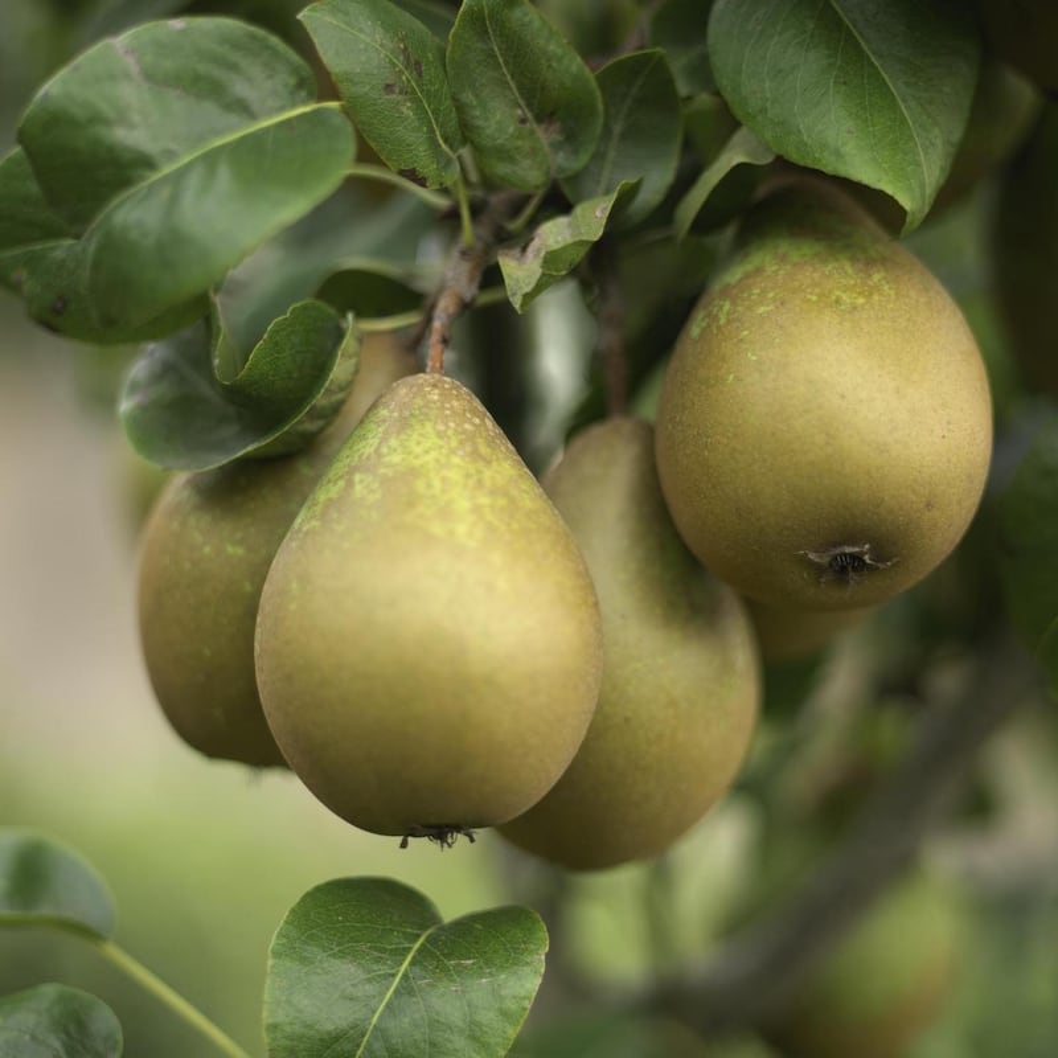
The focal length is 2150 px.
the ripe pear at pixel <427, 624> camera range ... 42.3 centimeters.
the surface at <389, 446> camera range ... 45.3 centimeters.
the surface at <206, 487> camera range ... 50.4 centimeters.
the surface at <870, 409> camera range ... 45.5 centimeters.
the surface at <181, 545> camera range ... 50.2 centimeters.
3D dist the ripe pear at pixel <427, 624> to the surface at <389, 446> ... 4.8 centimeters.
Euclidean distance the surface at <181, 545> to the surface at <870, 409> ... 16.3 centimeters.
